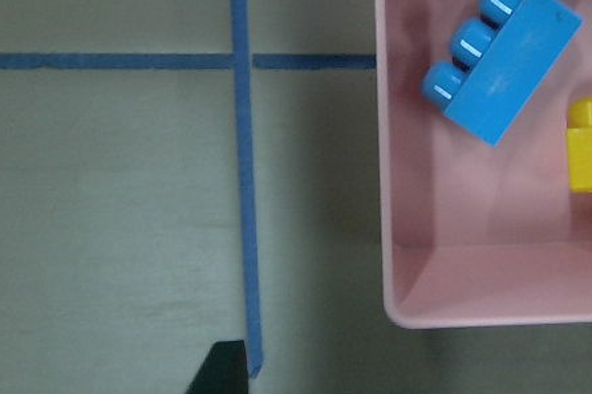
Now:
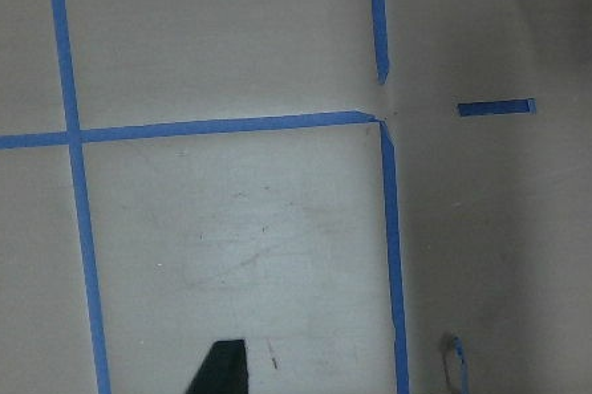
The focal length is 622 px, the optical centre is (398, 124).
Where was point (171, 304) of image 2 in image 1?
out of view
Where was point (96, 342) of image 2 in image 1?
out of view
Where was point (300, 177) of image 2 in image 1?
hidden
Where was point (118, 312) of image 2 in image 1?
out of view
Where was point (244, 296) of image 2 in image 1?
out of view
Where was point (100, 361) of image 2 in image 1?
out of view
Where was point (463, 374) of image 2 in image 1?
out of view
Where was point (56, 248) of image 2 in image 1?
out of view
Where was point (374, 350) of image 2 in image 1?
out of view
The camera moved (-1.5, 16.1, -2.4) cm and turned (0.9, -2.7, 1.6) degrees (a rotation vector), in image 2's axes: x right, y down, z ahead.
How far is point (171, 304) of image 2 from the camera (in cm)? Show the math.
Same point in image 1: out of view, so can't triangulate
Depth by eye ≈ 50.6 cm
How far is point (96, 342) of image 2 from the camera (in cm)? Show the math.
Same point in image 1: out of view, so can't triangulate
Depth by eye ≈ 51.0 cm
